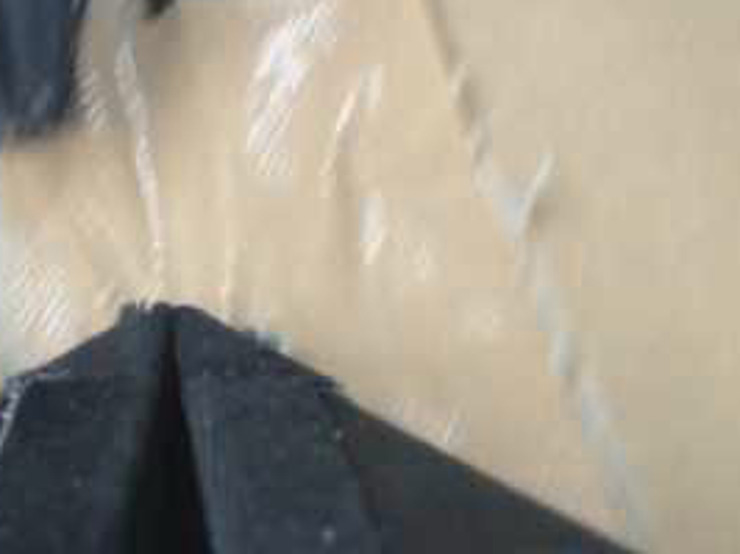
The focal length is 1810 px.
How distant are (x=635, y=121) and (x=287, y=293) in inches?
1.39

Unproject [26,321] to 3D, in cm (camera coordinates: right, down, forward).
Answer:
(-2.8, 0.4, 14.8)

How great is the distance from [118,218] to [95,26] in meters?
0.020

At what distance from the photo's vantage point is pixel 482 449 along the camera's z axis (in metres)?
0.145

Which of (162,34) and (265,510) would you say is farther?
(162,34)

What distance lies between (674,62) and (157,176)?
4.8cm

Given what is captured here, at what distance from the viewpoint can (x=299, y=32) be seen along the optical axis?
0.163 m

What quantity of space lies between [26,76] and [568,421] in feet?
0.172

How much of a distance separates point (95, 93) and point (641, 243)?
0.160ft

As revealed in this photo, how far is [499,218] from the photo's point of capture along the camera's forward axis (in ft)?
0.512

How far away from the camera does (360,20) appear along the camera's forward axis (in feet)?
0.540

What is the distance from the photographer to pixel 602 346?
15.1 cm

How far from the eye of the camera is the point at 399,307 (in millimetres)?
151

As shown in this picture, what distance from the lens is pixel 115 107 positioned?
0.158 m

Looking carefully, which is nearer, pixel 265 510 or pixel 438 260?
pixel 265 510

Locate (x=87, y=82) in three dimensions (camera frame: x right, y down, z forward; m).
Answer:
(-0.025, -0.017, 0.159)

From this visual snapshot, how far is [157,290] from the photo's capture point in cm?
15.0

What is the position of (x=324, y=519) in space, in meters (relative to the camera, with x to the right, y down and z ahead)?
(-0.002, 0.013, 0.099)

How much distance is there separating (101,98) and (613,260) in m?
0.046

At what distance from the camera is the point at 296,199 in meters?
0.156
